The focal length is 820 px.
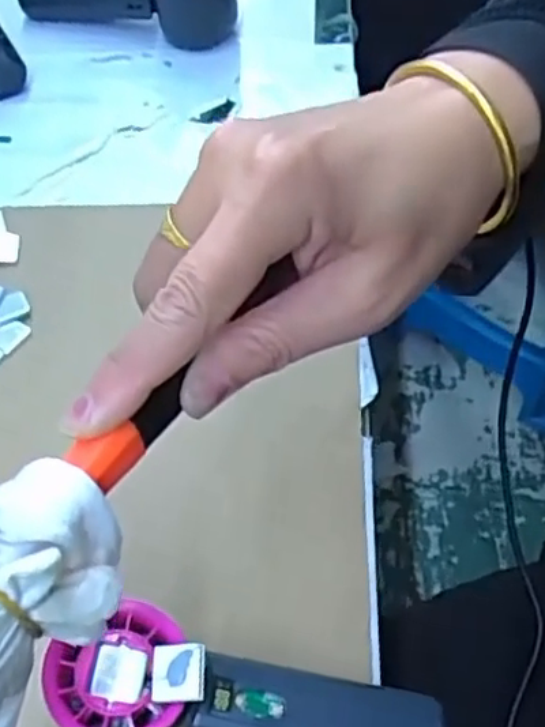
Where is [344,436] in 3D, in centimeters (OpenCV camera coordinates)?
(3.7, 3.9, 43.4)

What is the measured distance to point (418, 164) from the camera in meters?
0.260

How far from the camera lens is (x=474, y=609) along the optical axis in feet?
1.853

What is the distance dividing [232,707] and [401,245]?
186mm

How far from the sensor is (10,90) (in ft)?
1.848

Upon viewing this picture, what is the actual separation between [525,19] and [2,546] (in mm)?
244

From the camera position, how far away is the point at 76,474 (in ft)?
0.768

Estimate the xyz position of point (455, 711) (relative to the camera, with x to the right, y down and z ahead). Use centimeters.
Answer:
(11.9, 22.7, 53.0)

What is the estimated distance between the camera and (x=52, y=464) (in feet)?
0.770

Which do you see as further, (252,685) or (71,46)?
(71,46)

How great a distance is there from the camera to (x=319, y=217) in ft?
0.786

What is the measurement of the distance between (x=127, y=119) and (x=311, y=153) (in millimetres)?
354

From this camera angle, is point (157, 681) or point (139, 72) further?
point (139, 72)

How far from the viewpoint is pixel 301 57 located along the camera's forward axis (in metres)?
0.596

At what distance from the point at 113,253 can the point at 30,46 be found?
8.50 inches

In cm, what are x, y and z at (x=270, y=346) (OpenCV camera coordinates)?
(-0.1, -0.5, 25.8)

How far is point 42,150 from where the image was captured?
0.545 meters

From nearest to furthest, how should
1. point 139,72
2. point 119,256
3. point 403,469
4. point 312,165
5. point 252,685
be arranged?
point 312,165 → point 252,685 → point 119,256 → point 139,72 → point 403,469

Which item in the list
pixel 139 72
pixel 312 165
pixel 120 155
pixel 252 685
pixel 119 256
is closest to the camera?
pixel 312 165

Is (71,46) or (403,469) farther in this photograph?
(403,469)

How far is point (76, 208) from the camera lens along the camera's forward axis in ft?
1.660

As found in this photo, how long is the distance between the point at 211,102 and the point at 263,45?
0.276 feet

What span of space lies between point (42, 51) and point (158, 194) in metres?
0.167
